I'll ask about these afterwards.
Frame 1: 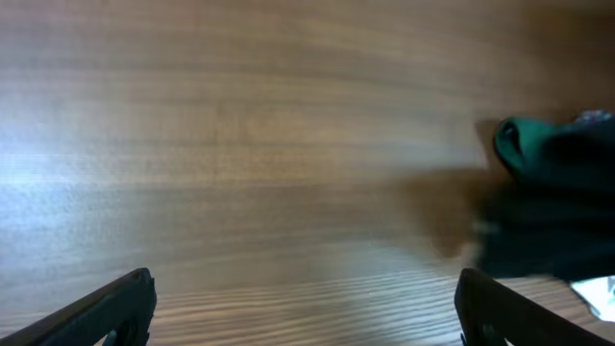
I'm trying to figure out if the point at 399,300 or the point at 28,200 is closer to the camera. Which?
point at 28,200

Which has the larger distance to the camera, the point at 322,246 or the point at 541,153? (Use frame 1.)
point at 541,153

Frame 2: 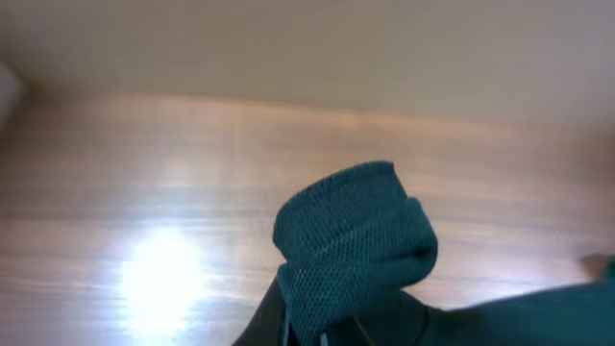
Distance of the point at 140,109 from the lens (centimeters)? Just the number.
60.1

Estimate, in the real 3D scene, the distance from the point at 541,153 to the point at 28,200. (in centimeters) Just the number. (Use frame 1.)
69.4

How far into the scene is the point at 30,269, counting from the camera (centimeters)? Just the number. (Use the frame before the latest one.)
30.3

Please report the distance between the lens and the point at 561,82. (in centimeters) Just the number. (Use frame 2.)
55.3

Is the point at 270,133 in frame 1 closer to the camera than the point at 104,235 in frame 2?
yep

